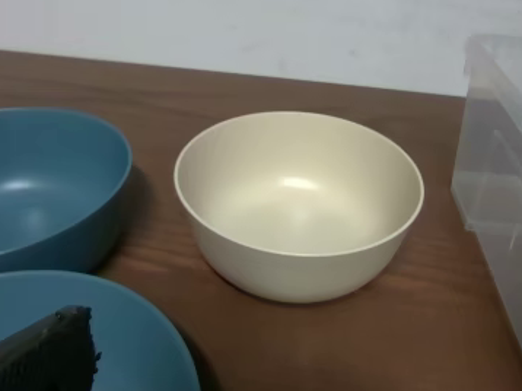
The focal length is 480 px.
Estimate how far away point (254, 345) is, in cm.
27.9
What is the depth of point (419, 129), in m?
0.532
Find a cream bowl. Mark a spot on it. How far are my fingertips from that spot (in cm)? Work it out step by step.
Where the fingertips would meet: pixel (306, 327), depth ≈ 9.5 cm
Cream bowl: pixel (299, 187), depth ≈ 39.9 cm
Forward = object depth - fingertip depth = 39.9 - 9.5 = 30.4 cm
Right of the fingertips ≈ -0.9 cm
Down from the fingertips ≈ -1.1 cm
Distance = √(forward² + right² + down²) = √(30.4² + (-0.9)² + (-1.1)²) = 30.4 cm
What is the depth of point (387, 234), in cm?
34.2
